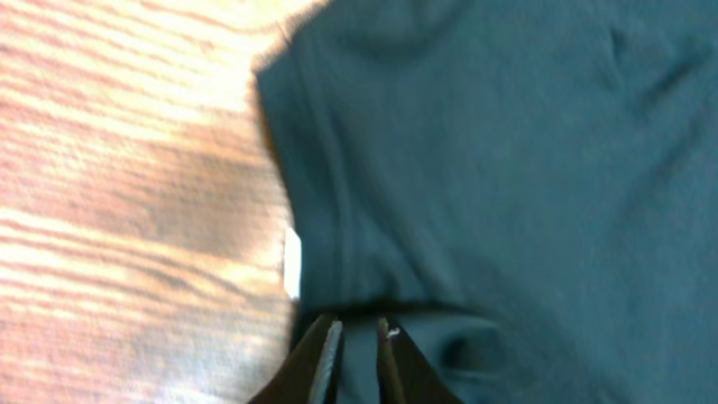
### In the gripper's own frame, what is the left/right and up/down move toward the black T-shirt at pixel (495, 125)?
right: 2.7 inches; up: 1.1 inches

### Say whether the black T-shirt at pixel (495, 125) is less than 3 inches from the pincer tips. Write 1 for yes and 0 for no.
0

